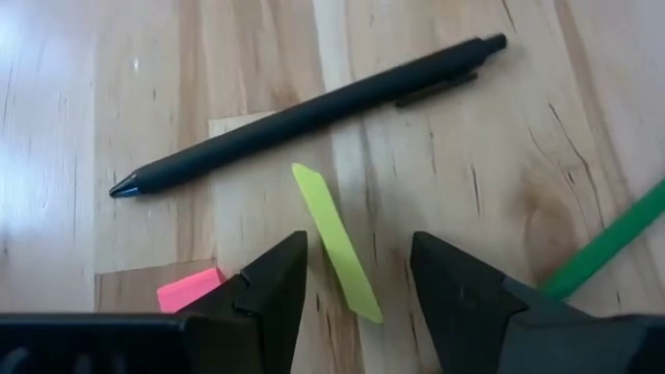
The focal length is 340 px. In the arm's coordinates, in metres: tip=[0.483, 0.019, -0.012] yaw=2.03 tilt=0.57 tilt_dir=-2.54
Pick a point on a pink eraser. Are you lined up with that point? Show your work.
Pink eraser: at (181, 292)
Spot straight below the gripper: (366, 248)
Offset right in the picture ≈ -0.059 m
Offset up in the picture ≈ -0.014 m
Picture right, in the arm's axes = (cos(yaw), sin(yaw)) = (cos(2.03), sin(2.03)) = (-0.443, 0.896)
Picture up, in the arm's axes = (-sin(yaw), cos(yaw)) = (-0.896, -0.443)
Move = offset right · picture right + offset up · picture up = -0.059 · (-0.443, 0.896) + (-0.014) · (-0.896, -0.443) = (0.039, -0.047) m
Goal = tip + move = (0.483, 0.019) + (0.039, -0.047) = (0.522, -0.028) m
Distance to move = √(0.039² + (-0.047)²) = 0.061 m
Lined up (within 0.02 m)? 0.061 ≥ 0.02, so no
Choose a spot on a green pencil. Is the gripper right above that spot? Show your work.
Green pencil: at (634, 221)
Spot straight below the gripper: (366, 248)
Offset right in the picture ≈ 0.080 m
Offset up in the picture ≈ 0.007 m
Picture right, in the arm's axes = (cos(yaw), sin(yaw)) = (cos(2.03), sin(2.03)) = (-0.443, 0.896)
Picture up, in the arm's axes = (-sin(yaw), cos(yaw)) = (-0.896, -0.443)
Move = offset right · picture right + offset up · picture up = 0.080 · (-0.443, 0.896) + 0.007 · (-0.896, -0.443) = (-0.042, 0.069) m
Goal = tip + move = (0.483, 0.019) + (-0.042, 0.069) = (0.441, 0.088) m
Distance to move = √((-0.042)² + 0.069²) = 0.081 m
Lined up (within 0.02 m)? 0.081 ≥ 0.02, so no
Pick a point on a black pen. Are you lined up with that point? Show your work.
Black pen: at (442, 71)
Spot straight below the gripper: (366, 248)
Offset right in the picture ≈ 0.026 m
Offset up in the picture ≈ 0.057 m
Picture right, in the arm's axes = (cos(yaw), sin(yaw)) = (cos(2.03), sin(2.03)) = (-0.443, 0.896)
Picture up, in the arm's axes = (-sin(yaw), cos(yaw)) = (-0.896, -0.443)
Move = offset right · picture right + offset up · picture up = 0.026 · (-0.443, 0.896) + 0.057 · (-0.896, -0.443) = (-0.063, -0.002) m
Goal = tip + move = (0.483, 0.019) + (-0.063, -0.002) = (0.420, 0.017) m
Distance to move = √((-0.063)² + (-0.002)²) = 0.063 m
Lined up (within 0.02 m)? 0.063 ≥ 0.02, so no
